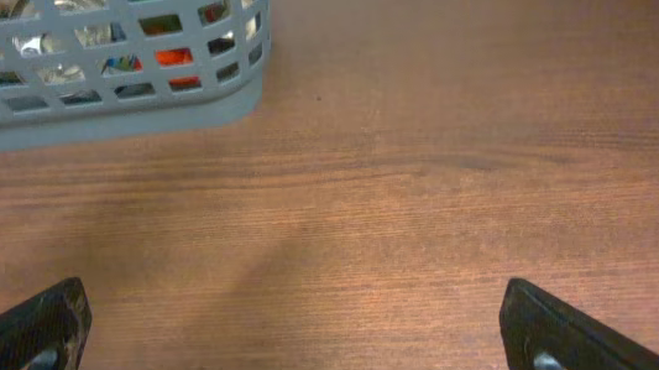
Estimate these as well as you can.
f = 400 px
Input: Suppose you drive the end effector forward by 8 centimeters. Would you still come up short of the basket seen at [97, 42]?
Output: yep
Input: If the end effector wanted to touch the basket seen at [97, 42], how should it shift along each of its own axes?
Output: 12.1 centimeters to the left, 3.2 centimeters up, 17.2 centimeters forward
